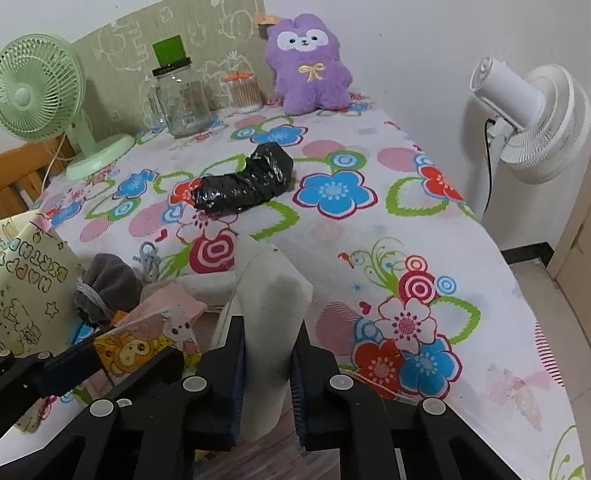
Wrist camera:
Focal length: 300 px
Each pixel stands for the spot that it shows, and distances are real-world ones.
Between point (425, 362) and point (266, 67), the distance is 59 cm.
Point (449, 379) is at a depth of 14 cm.
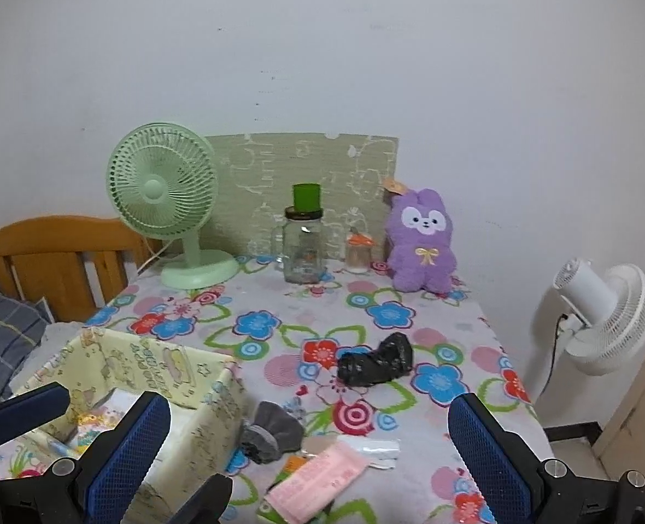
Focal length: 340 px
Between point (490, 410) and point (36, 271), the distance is 124 cm.
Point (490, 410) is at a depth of 34 cm.
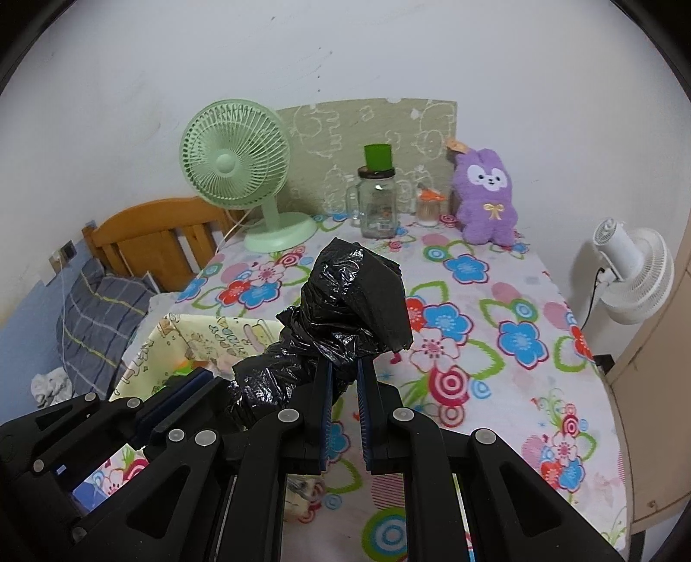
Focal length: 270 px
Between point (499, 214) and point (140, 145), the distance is 99 cm.
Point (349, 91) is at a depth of 45 cm.
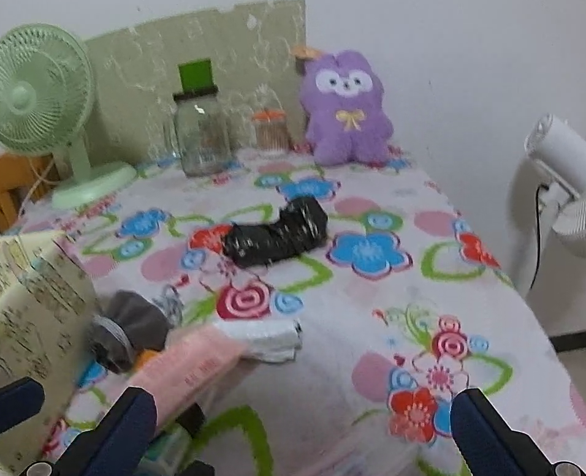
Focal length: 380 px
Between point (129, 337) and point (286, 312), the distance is 12 cm.
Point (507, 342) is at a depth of 23 cm.
